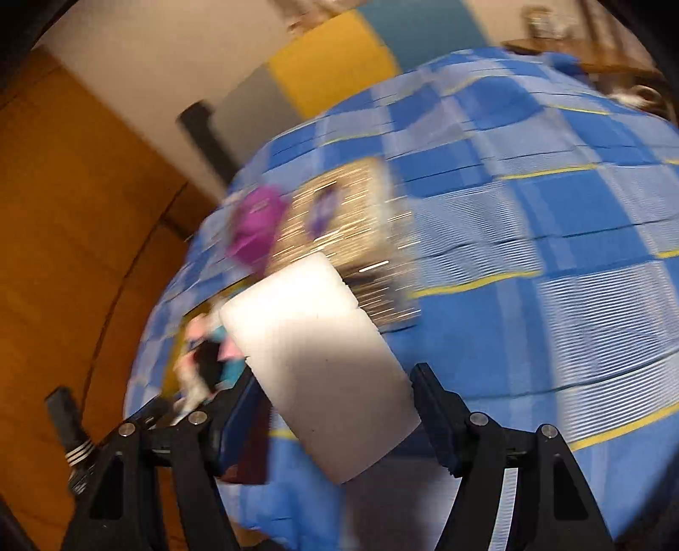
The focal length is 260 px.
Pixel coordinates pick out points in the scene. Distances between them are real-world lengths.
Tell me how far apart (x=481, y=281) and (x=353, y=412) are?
0.633ft

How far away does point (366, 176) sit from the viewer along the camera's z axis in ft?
0.768

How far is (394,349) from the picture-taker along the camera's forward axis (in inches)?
9.48

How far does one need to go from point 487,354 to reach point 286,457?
0.734 ft

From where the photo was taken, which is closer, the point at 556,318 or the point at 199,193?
the point at 556,318

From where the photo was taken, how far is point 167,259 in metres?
1.094

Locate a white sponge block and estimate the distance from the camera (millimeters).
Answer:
(313, 352), 104 millimeters

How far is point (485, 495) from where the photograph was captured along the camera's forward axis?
42 millimetres

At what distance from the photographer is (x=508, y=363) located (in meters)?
0.176

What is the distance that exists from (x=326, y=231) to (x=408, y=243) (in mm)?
81

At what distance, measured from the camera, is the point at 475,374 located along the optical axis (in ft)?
0.616

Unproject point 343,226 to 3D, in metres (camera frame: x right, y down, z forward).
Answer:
(0.005, -0.057, 0.207)

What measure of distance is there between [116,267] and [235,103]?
0.860m

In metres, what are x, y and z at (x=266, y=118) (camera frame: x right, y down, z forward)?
(-0.271, -0.682, 0.801)

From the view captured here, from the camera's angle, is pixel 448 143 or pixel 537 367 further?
pixel 448 143

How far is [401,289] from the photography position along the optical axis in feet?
0.654

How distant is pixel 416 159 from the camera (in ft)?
1.245

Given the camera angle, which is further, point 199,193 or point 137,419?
point 199,193
